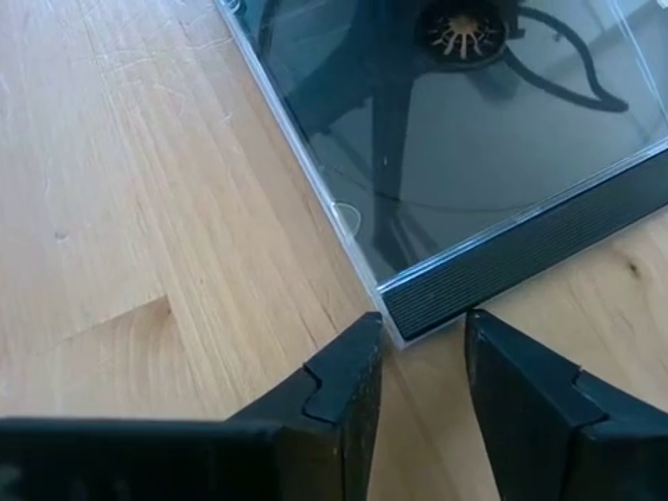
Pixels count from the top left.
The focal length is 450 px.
In this image, the depth of the point at (x=322, y=152) is roughly 0.13 metres.
In this image, the depth of the point at (x=102, y=361) is roughly 0.12 metres.
In this image, the depth of the point at (x=358, y=181) is roughly 0.13 metres.
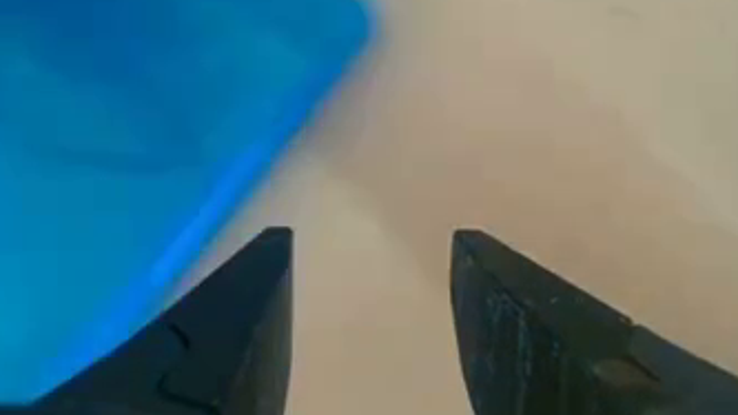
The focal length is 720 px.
In this image, the depth of the point at (x=714, y=205) is roughly 0.12 metres.
In this image, the depth of the point at (x=400, y=280) is roughly 0.14 metres.
In this image, the depth of the point at (x=125, y=98) is roughly 0.15 metres.
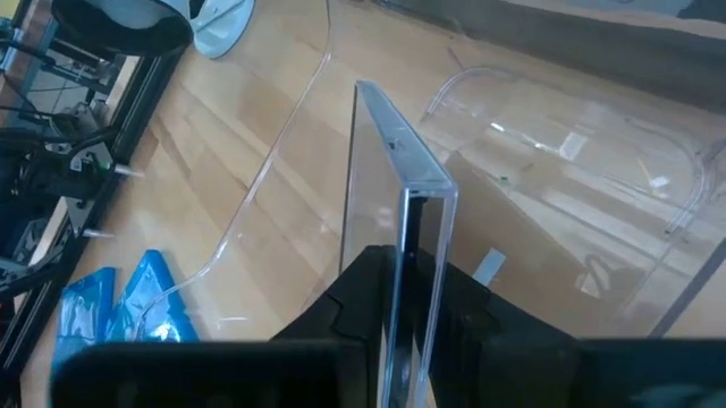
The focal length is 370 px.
In this image, the depth of the point at (x=658, y=101) is roughly 0.17 metres.
In this image, the depth of the point at (x=410, y=92) is roughly 0.26 metres.
In this image, the depth of the point at (x=135, y=257) is roughly 0.45 metres.
